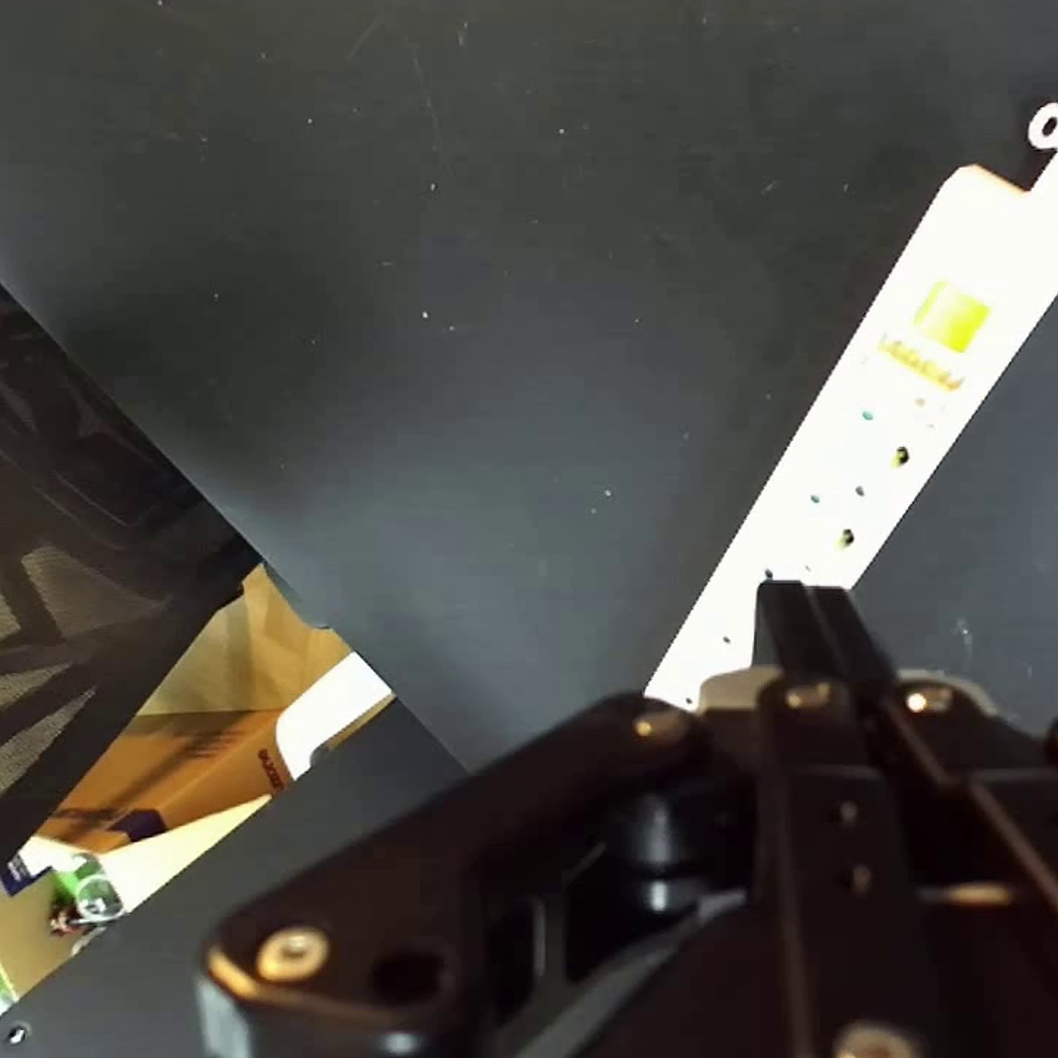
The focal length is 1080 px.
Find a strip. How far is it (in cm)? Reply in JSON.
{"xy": [807, 492], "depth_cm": 43.4}
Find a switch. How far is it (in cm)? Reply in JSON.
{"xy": [954, 318], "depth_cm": 37.3}
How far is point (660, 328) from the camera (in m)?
0.464
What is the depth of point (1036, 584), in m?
0.432
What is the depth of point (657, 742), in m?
0.117
